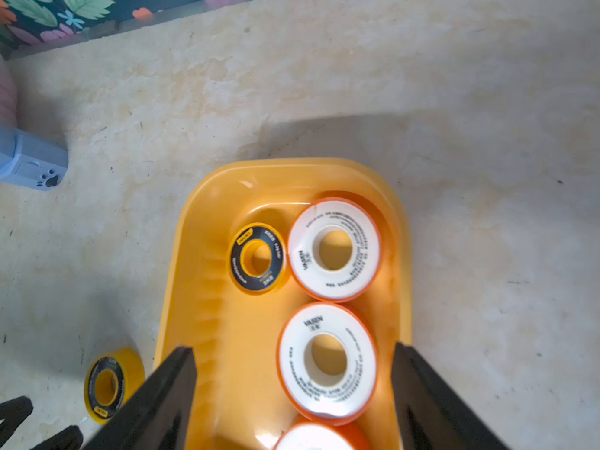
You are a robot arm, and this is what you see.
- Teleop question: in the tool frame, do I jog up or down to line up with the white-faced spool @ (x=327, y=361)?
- Down
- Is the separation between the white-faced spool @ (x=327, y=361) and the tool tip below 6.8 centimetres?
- No
